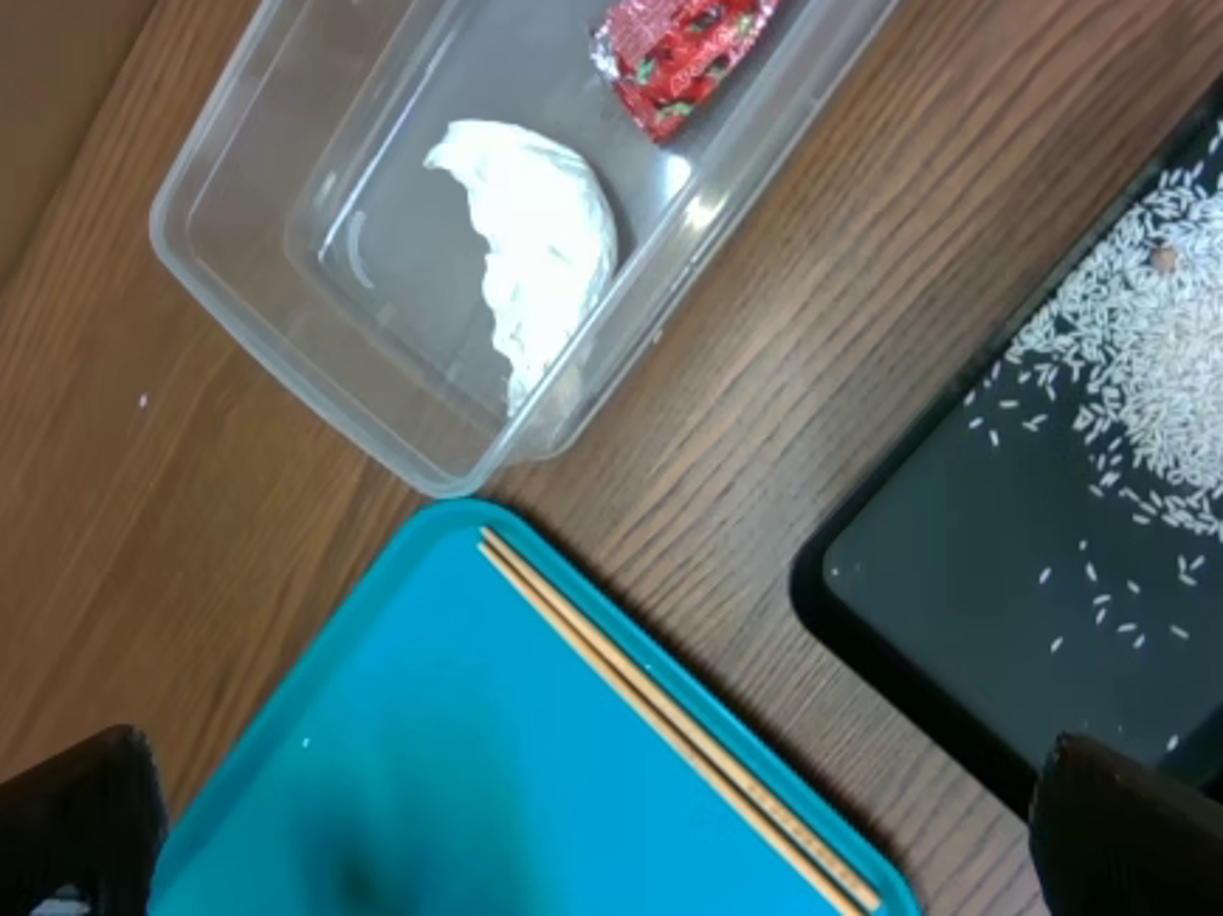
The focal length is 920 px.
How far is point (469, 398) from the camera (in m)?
0.443
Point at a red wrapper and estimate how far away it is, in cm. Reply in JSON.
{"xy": [677, 35], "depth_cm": 37.9}
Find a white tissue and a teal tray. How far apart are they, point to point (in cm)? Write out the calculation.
White tissue: at (539, 212), depth ≈ 38.9 cm
Teal tray: at (446, 810), depth ≈ 45.7 cm
Difference across the image ≈ 28.6 cm
Depth difference = 45.7 - 38.9 = 6.8 cm
Total distance = √(difference across the image² + depth difference²) = √(28.6² + 6.8²) = 29.4 cm
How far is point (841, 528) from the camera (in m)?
0.394
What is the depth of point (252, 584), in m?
0.492
